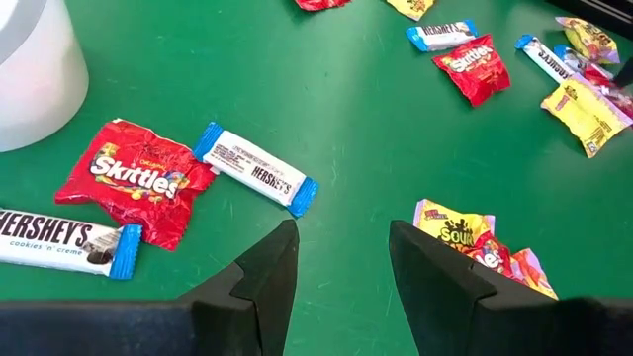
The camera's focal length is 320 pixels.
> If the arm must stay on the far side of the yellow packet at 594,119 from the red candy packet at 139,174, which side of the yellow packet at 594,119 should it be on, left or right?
Right
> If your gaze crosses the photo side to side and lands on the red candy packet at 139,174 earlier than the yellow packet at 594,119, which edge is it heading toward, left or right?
Right
